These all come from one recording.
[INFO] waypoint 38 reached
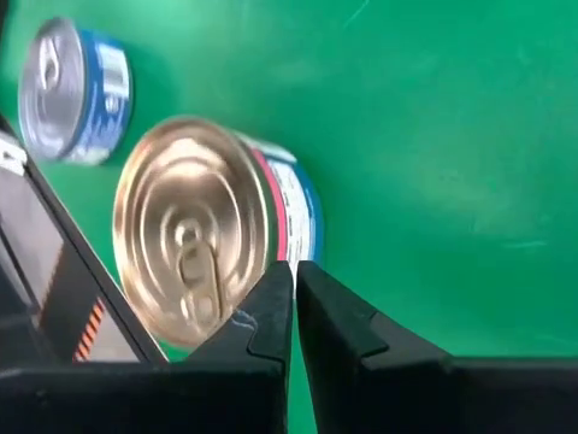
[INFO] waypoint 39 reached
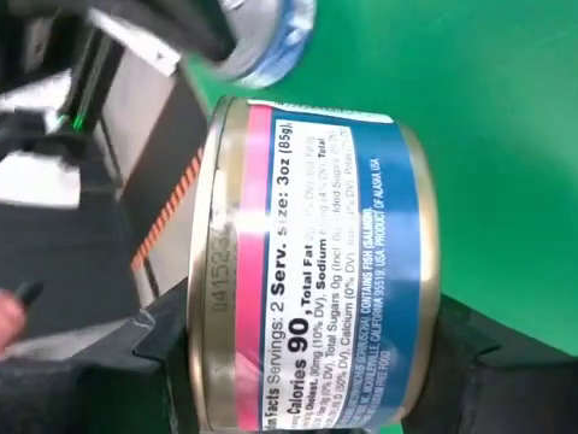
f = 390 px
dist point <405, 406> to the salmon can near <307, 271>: 3.6 cm
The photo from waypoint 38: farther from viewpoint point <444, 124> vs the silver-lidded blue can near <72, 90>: the silver-lidded blue can near <72, 90>
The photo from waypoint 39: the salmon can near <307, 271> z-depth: 7.2 cm
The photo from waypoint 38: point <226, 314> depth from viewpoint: 13.0 cm
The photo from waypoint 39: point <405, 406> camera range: 8.1 cm
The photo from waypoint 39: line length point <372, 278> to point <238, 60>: 20.4 cm
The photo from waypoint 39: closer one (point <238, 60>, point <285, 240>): point <285, 240>
